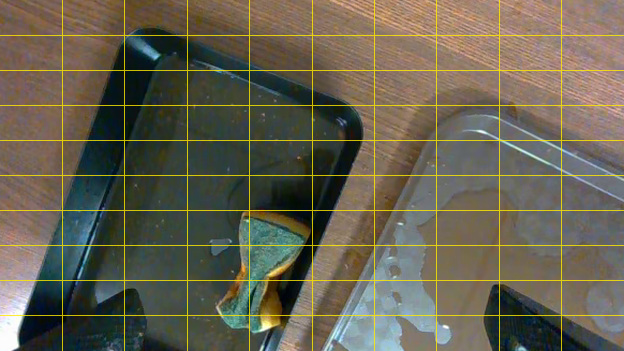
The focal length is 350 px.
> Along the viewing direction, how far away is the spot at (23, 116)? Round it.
It's about 30 cm away.
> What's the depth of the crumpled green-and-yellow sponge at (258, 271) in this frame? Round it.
Approximately 27 cm.
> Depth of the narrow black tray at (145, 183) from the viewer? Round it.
30 cm or so.
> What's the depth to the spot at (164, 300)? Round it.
I'd estimate 30 cm.
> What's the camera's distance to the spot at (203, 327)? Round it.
That's 30 cm.
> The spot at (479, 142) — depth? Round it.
Maybe 29 cm.
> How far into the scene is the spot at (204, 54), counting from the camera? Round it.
27 cm from the camera.
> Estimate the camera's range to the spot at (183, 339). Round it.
30 cm or so.
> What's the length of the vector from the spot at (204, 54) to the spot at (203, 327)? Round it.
About 23 cm.
